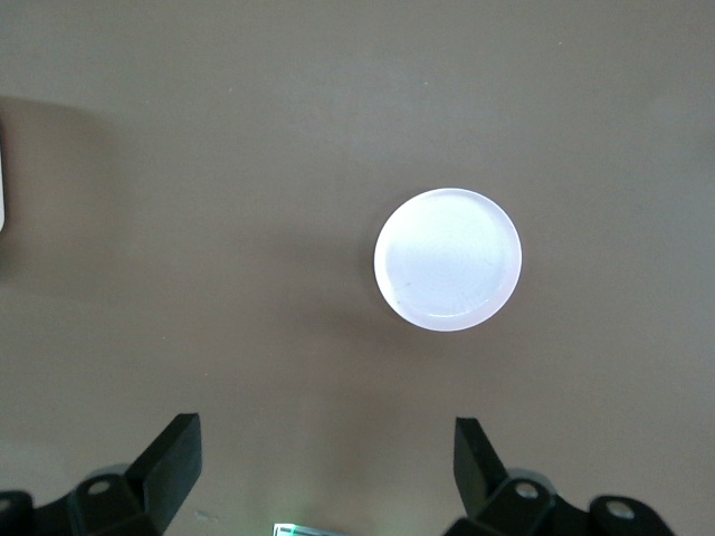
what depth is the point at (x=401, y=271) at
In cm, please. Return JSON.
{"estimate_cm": 56.6}
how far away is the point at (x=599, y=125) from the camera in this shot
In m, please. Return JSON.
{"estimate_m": 0.518}
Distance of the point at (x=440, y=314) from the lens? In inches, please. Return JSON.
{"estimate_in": 22.6}
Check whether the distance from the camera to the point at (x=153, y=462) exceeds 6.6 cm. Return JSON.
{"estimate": true}
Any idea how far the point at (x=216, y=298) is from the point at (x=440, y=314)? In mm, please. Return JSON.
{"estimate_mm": 307}
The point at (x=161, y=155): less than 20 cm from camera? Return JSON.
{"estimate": false}
